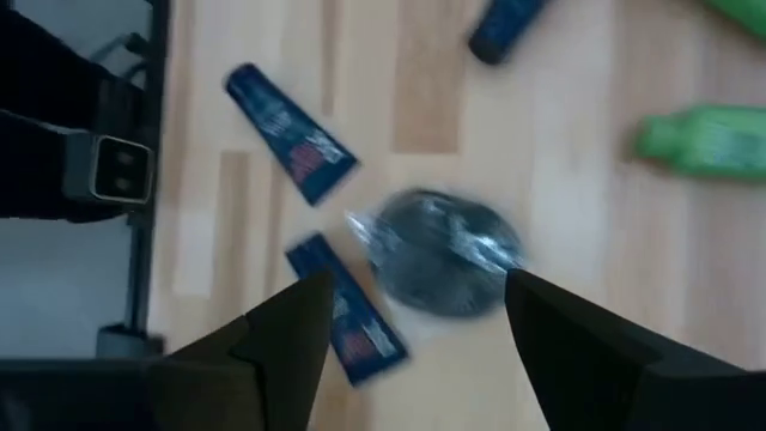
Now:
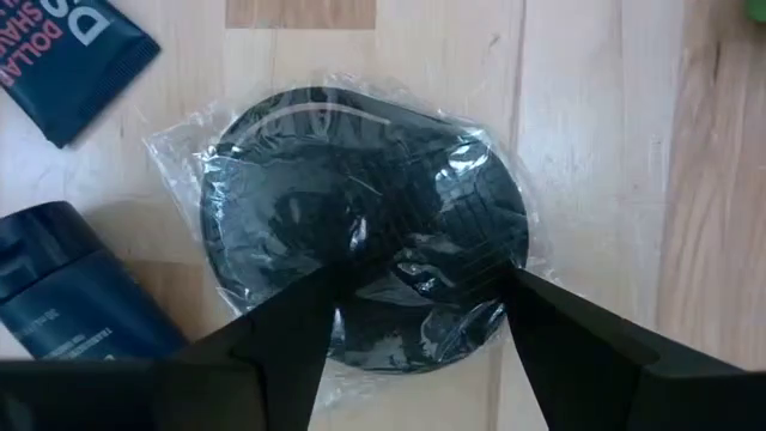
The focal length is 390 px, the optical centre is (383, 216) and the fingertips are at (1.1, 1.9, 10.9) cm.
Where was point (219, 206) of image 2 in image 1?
[376, 245]
